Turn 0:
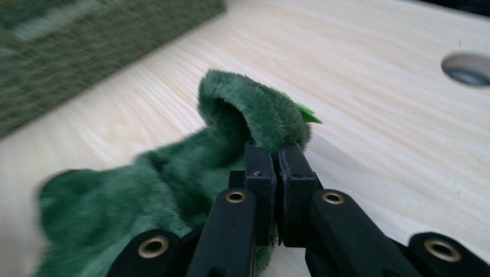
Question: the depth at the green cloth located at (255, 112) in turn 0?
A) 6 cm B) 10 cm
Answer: B)

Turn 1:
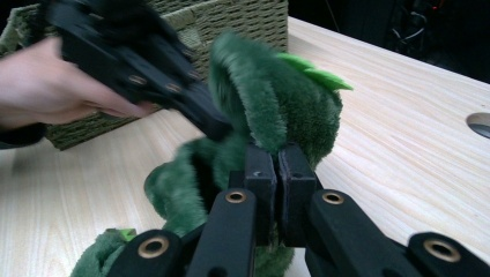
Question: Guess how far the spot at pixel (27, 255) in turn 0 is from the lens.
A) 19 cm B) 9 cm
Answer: A)

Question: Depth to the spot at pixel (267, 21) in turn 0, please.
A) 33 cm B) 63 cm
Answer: A)

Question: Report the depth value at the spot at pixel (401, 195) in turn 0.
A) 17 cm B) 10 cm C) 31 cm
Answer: A)

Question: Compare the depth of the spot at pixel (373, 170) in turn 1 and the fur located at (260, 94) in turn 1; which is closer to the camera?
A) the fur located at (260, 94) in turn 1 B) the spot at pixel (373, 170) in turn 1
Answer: A)

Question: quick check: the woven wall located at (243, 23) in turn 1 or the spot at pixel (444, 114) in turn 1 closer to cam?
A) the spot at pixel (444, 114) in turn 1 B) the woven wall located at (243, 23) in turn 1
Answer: A)

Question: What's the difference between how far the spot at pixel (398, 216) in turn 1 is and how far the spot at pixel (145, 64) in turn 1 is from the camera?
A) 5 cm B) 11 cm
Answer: A)

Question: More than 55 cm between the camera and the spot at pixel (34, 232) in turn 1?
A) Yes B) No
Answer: B)

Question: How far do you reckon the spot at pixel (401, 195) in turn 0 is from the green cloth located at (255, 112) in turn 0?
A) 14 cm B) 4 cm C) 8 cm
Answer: A)

